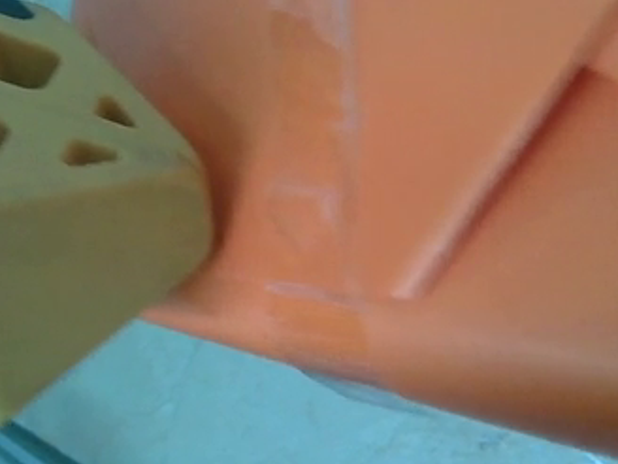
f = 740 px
The camera is separated from point (272,331) by 9.4cm.
A string stretched from point (441,340) to point (183,127) would measure 5.8cm.
The camera sees point (355,127) at a depth of 8.0cm.
The segment joining point (468,59) and point (272,331) has a length of 4.4cm.
Point (441,340) sits 6.9cm from the camera.
In camera coordinates, point (129,66) has a depth of 12.4cm.
From the viewpoint of this photo, point (468,59) is 6.5cm away.
